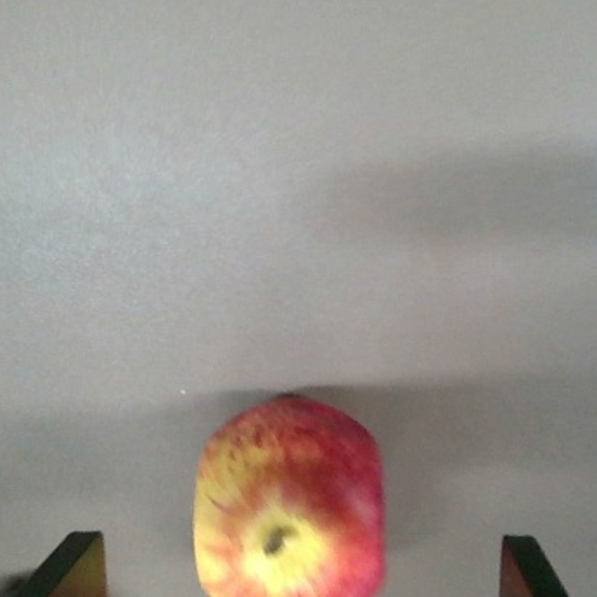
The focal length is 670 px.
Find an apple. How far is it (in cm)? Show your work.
Pixel: (289, 513)
Edge pixels: (194, 514), (385, 514)
Span in pixels = 385 − 194 = 191 px
True span ≈ 5.9 cm
Distance = focal length × true span / span in pixels = 670 × 5.9 / 191 = 20.7 cm
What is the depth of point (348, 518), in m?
0.202
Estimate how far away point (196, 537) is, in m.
0.208
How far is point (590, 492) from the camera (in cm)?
26.2
